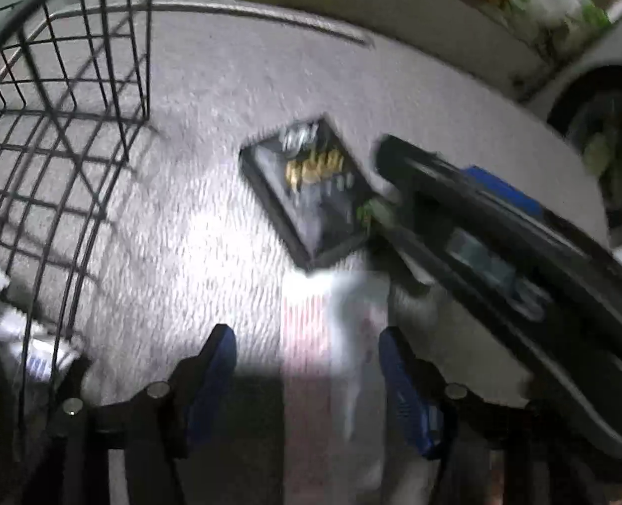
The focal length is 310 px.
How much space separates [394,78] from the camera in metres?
0.18

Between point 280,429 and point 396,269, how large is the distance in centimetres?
9.0

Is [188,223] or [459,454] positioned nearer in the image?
[459,454]

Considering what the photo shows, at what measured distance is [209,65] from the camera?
0.483ft

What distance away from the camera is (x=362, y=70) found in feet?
0.57

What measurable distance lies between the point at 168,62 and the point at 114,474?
219 mm

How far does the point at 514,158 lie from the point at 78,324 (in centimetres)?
29.4

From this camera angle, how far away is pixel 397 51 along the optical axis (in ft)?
0.62

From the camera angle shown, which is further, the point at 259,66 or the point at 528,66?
the point at 528,66

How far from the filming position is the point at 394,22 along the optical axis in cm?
57.0

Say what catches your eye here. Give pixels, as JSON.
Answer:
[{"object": "black wire basket", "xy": [35, 112]}, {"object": "black tissue pack", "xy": [309, 181]}]

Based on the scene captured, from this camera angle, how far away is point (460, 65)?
2.105 ft

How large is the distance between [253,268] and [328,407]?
68 millimetres

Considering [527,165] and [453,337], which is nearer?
[453,337]

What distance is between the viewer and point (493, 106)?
20.3 cm

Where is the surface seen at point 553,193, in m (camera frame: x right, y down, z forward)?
(0.209, -0.050, 0.199)

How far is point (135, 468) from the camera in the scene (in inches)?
1.77

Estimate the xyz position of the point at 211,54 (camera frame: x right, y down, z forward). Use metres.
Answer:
(-0.059, -0.119, 0.150)
